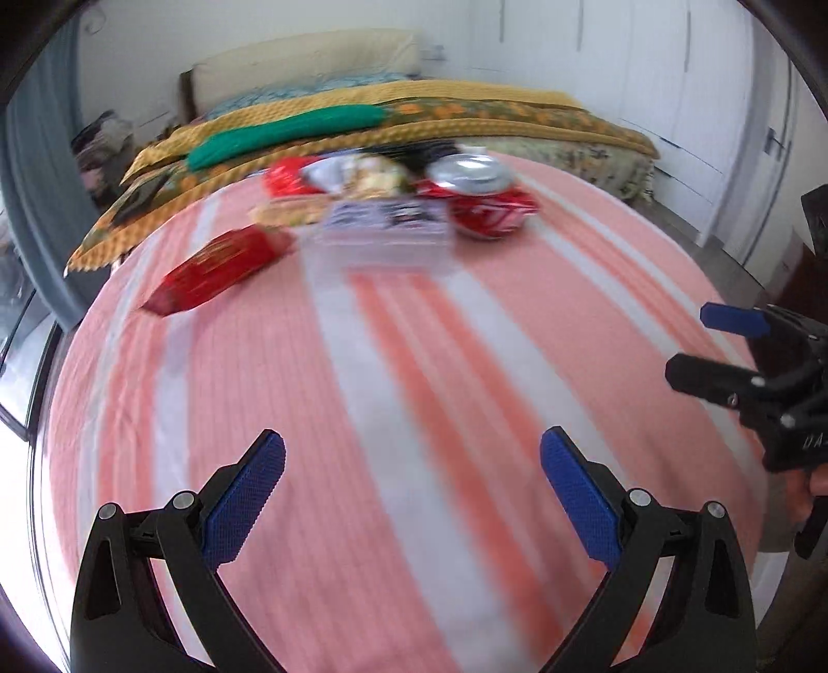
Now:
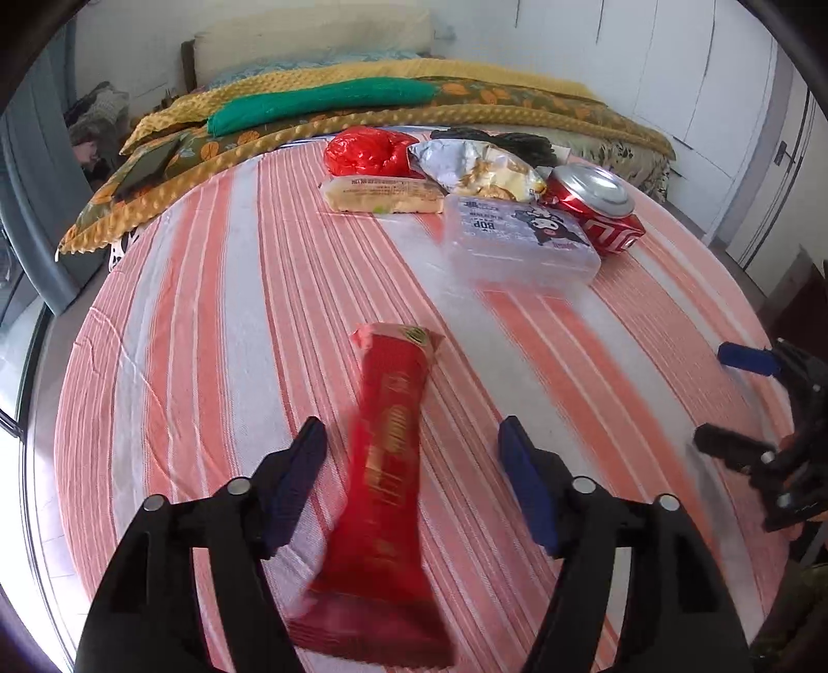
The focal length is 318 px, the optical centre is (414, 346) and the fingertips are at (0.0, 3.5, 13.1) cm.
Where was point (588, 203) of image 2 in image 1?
[454, 187]
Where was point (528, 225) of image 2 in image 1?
[388, 215]
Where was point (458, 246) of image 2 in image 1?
[321, 240]
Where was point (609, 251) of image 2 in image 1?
[497, 230]
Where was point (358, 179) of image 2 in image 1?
[277, 200]
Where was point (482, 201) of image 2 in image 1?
[360, 202]
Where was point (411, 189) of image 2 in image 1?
[319, 202]
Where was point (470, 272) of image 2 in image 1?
[338, 260]
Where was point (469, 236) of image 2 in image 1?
[326, 231]
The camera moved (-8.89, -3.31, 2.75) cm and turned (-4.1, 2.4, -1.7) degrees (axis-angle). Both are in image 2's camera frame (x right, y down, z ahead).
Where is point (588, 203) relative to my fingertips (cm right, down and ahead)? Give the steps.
Same point in image 1: (454, 187)
Lens distortion: too large to triangulate
Depth ≈ 16.5 cm
Right of the camera ≈ 11.0 cm
Down from the camera ≈ -9.0 cm
Offset = (right, down, depth) - fingertips = (11.0, -9.0, 16.5) - (0.0, 3.5, 13.1) = (11.0, -12.5, 3.4) cm
If I closed now, would that point be between the fingertips? no
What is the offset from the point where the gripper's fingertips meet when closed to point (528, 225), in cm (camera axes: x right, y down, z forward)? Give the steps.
Same point in image 1: (388, 215)
Lens distortion: too large to triangulate
Depth ≈ 16.5 cm
Right of the camera ≈ 6.6 cm
Down from the camera ≈ -6.9 cm
Offset = (right, down, depth) - fingertips = (6.6, -6.9, 16.5) - (0.0, 3.5, 13.1) = (6.6, -10.4, 3.4) cm
If I closed now, would that point be between the fingertips? no
